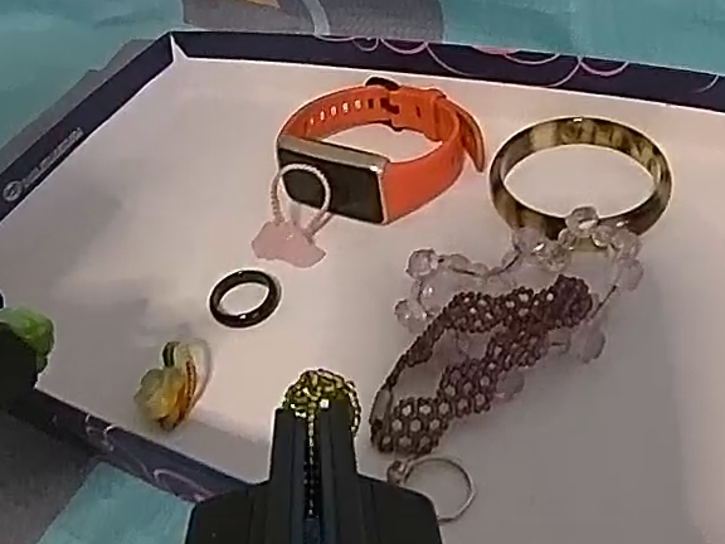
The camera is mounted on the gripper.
Can you tell me whether the small green charm at column 22, row 321 or the orange watch at column 358, row 184 is closer to the camera? the small green charm
How far should the jaws open to grab the orange watch at column 358, row 184 in centimetres? roughly 6.9 cm
